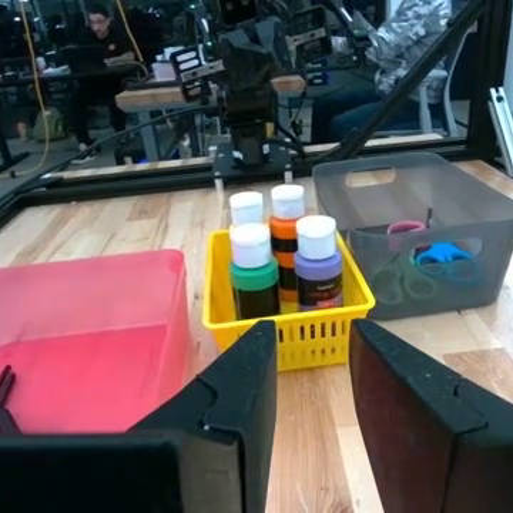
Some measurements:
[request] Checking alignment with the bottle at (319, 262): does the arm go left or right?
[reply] right
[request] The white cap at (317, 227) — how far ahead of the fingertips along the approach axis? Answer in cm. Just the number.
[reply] 20.3
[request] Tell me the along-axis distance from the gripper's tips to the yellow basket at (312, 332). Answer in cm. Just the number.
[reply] 18.0
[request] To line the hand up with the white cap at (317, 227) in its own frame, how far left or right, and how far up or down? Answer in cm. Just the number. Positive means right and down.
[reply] 1.6, 2.9
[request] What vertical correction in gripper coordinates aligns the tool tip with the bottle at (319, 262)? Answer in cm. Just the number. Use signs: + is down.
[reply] 5.3
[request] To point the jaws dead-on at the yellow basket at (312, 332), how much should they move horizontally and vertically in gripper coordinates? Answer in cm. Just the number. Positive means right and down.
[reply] 1.4, 9.6
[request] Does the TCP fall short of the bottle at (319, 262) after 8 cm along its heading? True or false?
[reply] true
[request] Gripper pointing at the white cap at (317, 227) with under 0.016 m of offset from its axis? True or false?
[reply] false
